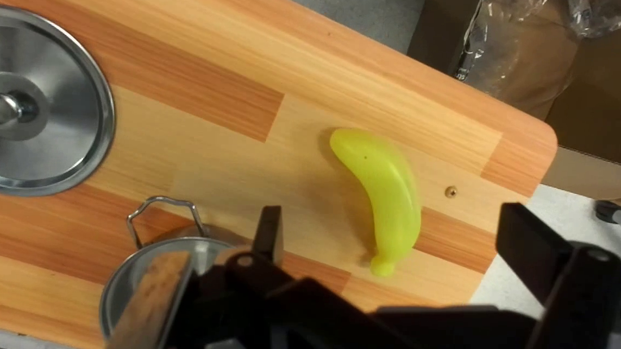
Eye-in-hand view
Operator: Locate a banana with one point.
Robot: (388, 195)
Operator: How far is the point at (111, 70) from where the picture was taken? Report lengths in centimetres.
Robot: 21.7 centimeters.
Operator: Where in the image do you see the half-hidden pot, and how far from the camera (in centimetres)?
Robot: (122, 287), 23.4 centimeters
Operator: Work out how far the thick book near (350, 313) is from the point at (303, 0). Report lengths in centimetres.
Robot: There isn't a thick book in this view.
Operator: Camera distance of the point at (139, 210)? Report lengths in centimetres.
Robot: 21.7 centimeters.
